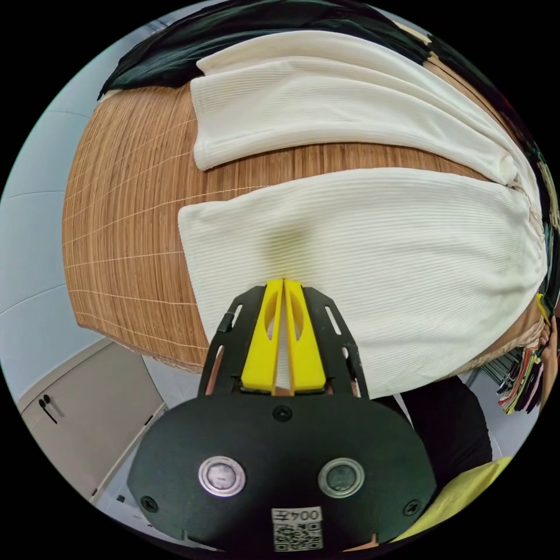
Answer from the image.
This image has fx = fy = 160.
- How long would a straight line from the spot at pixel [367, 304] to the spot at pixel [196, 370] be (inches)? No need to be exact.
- Approx. 10 in
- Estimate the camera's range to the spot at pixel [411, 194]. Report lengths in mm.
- Approx. 116 mm
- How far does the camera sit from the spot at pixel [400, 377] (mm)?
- Approx. 162 mm
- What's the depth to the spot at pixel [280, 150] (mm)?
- Approx. 137 mm
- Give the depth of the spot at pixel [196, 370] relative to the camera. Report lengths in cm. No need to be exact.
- Approx. 21 cm
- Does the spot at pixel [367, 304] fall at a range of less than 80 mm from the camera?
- Nope
